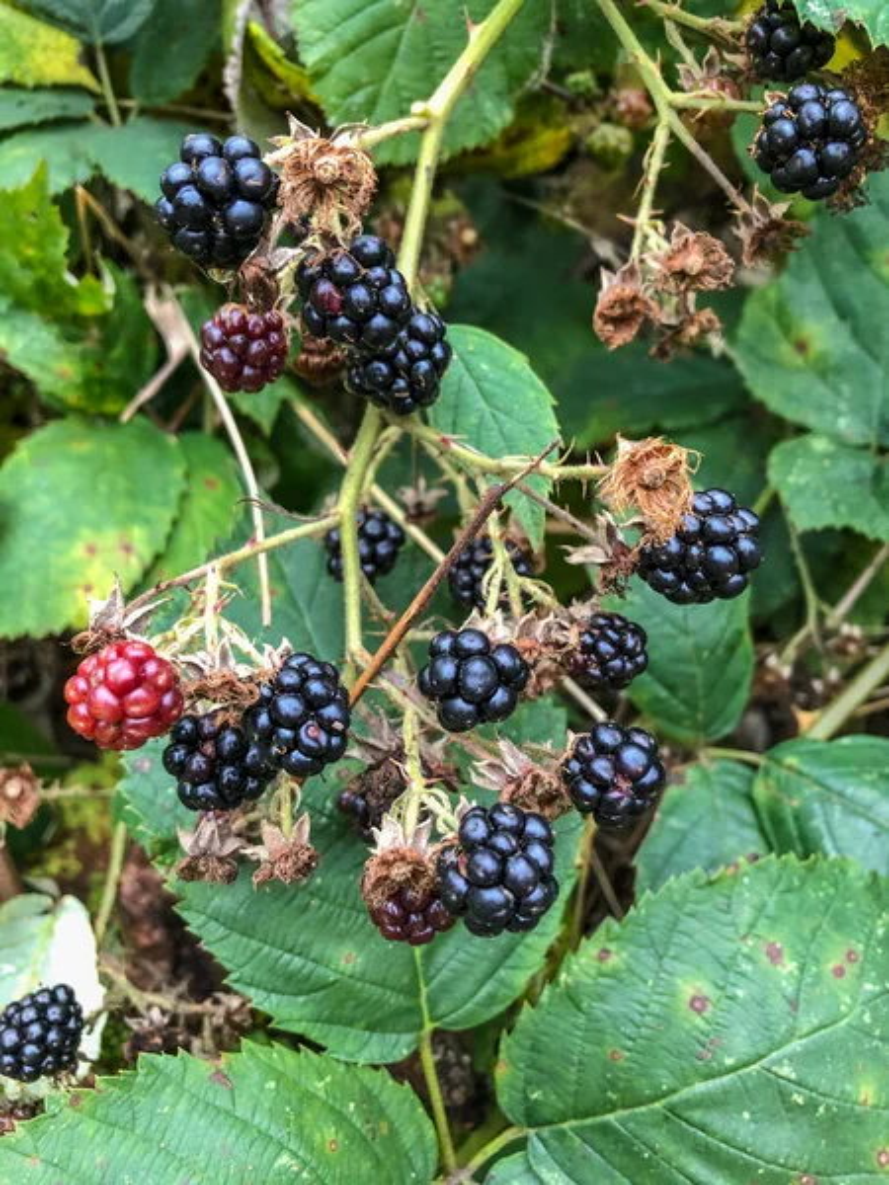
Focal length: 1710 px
Seen from the camera, which is farther off, the green leaf at (x=496, y=409) or the red unripe blackberry at (x=123, y=696)? Reply in plain English. Answer: The green leaf lies farther out.
how far away is the blackberry at (x=498, y=869) from the camera in this shot
Reply in plain English. Answer: Around 0.228 meters.
how about the spot at (x=38, y=723), is it farther than 0.8 meters from the camera
(Y/N) Answer: N
Work out how far the spot at (x=303, y=715) is from the camera's viewpoint. Reply in plain English. Answer: It's roughly 0.235 meters from the lens.
In this picture, how far from the camera is the spot at (x=737, y=848)? Reply in plain English. Answer: It's roughly 0.318 meters from the lens.
